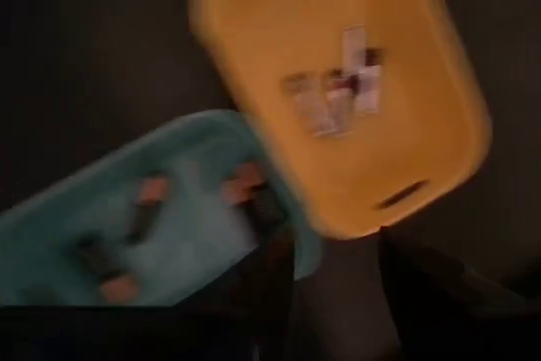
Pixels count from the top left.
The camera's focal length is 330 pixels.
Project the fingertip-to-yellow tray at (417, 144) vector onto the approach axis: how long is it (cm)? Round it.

12 centimetres

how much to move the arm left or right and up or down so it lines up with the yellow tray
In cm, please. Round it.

7 centimetres to the right, then 0 centimetres up

